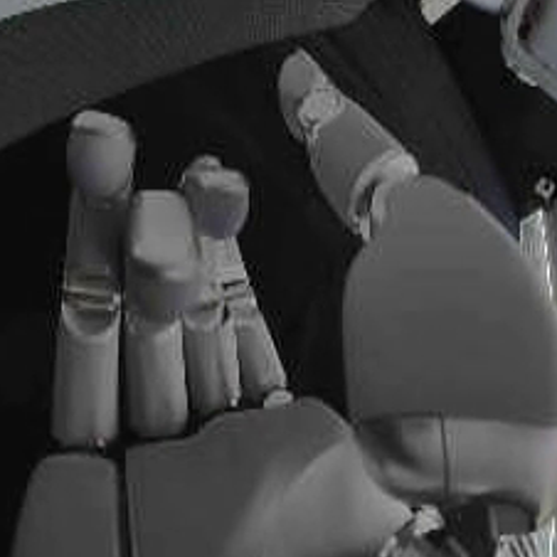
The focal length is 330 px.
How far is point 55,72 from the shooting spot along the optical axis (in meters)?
0.195

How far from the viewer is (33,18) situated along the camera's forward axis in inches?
5.59

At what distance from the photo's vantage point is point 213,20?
29.9 centimetres

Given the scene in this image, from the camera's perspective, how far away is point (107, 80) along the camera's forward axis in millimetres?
251

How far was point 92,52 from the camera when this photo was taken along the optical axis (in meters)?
0.210

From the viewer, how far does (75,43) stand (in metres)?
0.187

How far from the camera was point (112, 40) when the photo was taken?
215 millimetres
